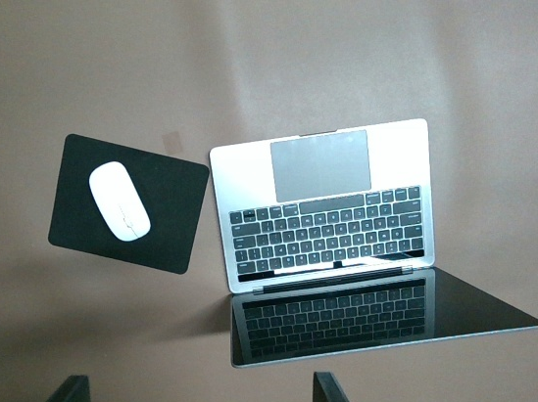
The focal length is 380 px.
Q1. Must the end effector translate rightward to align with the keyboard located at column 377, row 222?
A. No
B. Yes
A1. B.

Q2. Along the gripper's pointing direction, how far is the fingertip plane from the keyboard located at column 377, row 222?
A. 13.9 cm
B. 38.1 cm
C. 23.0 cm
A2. B.

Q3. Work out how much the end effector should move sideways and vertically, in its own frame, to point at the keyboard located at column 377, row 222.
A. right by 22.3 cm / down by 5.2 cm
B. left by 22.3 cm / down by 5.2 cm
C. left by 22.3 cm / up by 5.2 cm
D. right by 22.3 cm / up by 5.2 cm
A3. D.

